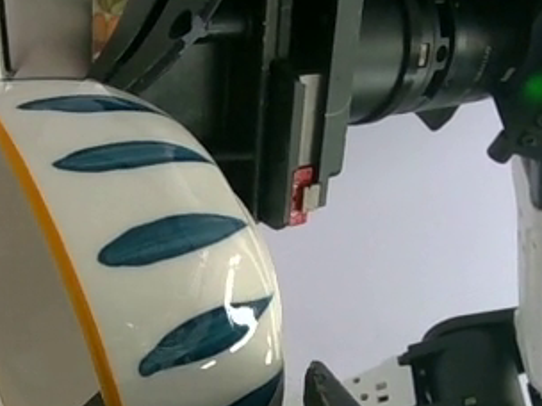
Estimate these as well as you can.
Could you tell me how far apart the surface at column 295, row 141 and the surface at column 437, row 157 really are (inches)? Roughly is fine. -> 22 in
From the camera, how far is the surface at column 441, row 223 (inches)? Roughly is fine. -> 31 in
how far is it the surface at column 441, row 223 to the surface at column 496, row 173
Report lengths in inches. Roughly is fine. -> 3 in
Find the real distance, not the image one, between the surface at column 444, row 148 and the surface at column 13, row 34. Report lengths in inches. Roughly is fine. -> 22 in
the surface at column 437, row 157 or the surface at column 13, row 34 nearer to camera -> the surface at column 13, row 34
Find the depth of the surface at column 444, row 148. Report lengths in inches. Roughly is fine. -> 29 in
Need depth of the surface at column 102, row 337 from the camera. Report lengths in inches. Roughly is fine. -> 4 in
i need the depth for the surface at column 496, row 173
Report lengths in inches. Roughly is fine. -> 29 in
